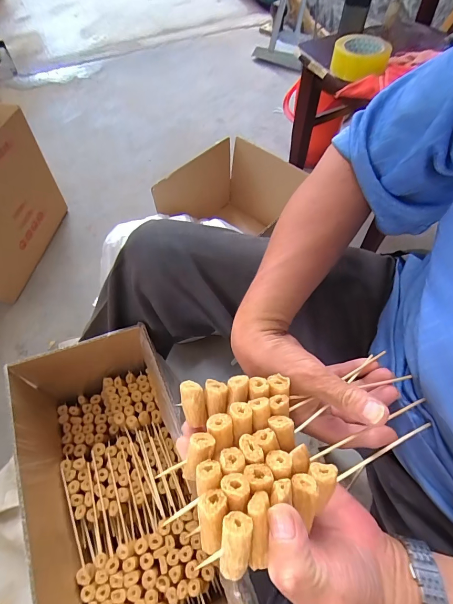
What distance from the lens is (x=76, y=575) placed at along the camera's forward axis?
0.434m

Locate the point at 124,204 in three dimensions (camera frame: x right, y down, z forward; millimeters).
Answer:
(-334, -321, 1099)

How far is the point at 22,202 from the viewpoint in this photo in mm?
825

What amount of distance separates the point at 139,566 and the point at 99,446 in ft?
0.573

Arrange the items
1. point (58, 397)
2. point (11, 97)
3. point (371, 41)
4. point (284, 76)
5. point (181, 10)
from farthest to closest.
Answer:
point (181, 10) → point (284, 76) → point (11, 97) → point (371, 41) → point (58, 397)

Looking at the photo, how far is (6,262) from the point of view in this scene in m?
0.817

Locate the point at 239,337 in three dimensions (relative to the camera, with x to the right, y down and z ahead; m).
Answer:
(0.012, 0.033, 0.307)

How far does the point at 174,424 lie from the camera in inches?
17.16

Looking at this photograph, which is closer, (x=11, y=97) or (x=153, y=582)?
(x=153, y=582)

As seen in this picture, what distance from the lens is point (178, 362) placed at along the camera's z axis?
0.788 metres

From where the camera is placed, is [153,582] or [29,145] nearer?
[153,582]

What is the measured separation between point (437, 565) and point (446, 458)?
86 mm

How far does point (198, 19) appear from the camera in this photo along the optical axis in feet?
7.107

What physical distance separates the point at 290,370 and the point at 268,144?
1.263 meters

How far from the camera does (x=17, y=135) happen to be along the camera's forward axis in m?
0.735

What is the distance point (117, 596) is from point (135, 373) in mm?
308

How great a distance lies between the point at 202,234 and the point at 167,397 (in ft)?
0.725

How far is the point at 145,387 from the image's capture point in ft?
1.887

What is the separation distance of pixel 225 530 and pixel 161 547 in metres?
0.359

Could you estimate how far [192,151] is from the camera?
4.643 feet

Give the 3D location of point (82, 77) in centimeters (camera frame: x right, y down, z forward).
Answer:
(-56.6, -88.2, 131.5)

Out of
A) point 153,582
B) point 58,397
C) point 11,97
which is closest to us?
point 153,582

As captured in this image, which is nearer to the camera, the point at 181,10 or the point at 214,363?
the point at 214,363
